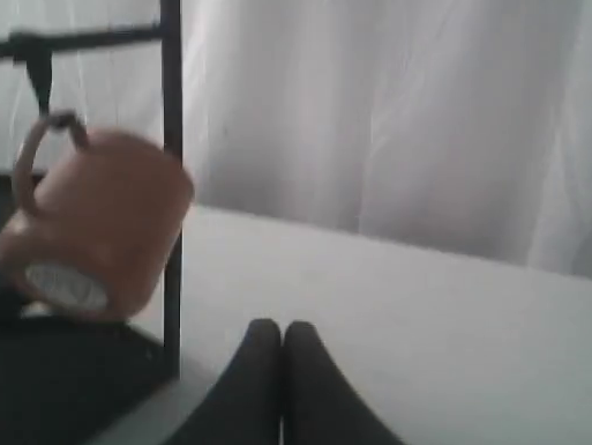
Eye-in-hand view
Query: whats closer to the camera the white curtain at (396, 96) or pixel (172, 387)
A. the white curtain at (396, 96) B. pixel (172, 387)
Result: B. pixel (172, 387)
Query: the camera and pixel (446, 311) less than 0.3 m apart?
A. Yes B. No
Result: B. No
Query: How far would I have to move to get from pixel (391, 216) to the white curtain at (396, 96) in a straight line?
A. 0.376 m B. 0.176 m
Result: B. 0.176 m
